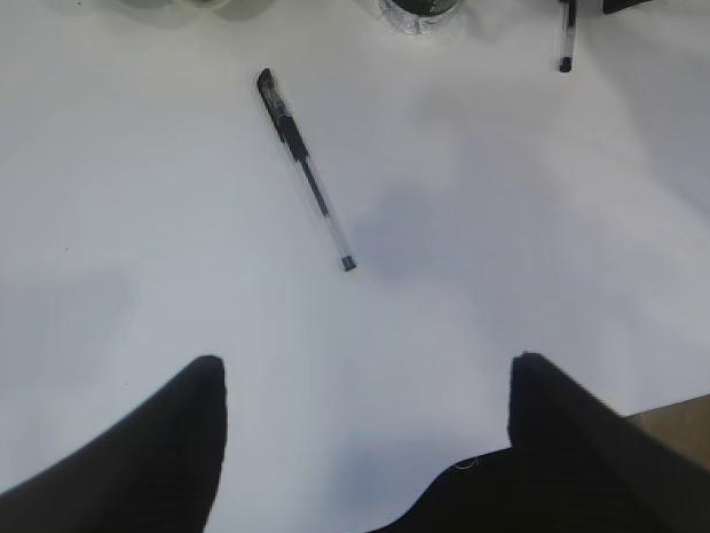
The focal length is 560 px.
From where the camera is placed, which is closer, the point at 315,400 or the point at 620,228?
the point at 315,400

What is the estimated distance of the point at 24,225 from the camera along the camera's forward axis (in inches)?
13.75

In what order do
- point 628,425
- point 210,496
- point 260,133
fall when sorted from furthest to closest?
point 260,133
point 210,496
point 628,425

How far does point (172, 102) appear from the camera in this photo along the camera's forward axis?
1.239 ft

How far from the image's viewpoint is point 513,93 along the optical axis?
1.363 feet

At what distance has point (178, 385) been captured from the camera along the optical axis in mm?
103

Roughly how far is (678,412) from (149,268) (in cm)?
36.2

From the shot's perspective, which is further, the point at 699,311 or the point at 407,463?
the point at 699,311

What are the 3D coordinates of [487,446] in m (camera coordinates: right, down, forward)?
(0.084, 0.114, 0.365)

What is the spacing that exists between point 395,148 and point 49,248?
0.232 meters

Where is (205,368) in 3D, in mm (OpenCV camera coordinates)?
(-29, 20, 110)

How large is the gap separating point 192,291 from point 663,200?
0.341 meters

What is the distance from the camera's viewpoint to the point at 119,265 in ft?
1.158

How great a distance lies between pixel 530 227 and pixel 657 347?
119 millimetres

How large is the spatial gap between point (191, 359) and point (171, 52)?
0.683ft

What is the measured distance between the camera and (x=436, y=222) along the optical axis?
1.272 ft

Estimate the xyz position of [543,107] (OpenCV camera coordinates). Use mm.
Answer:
(140, -119, 417)

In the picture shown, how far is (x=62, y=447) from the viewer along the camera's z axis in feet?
1.082

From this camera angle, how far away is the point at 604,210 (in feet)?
1.337

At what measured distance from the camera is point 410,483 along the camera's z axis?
0.354 metres

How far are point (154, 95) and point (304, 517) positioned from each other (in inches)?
11.21

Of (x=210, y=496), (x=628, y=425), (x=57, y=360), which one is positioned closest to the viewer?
(x=628, y=425)

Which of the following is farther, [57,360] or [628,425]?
[57,360]
